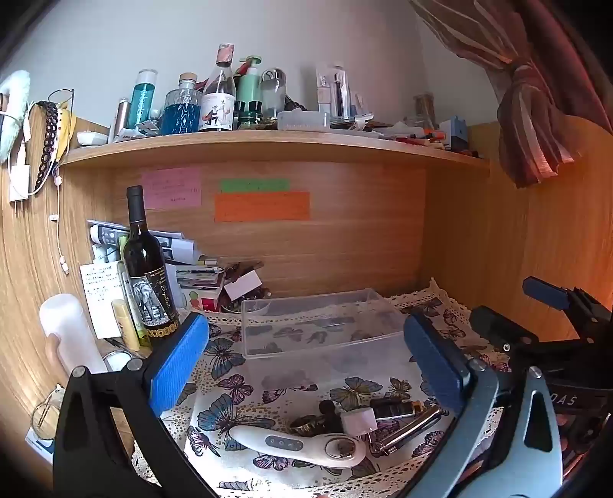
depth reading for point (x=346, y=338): 16.3 inches
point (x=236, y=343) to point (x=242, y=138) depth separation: 5.0 inches
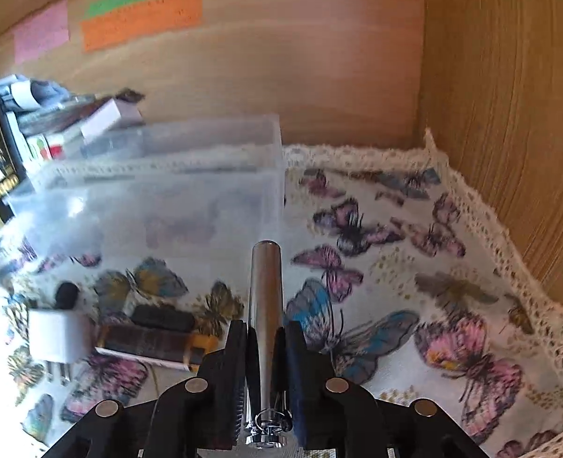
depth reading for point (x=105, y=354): 5.7 inches
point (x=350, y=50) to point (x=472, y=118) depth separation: 4.1 inches
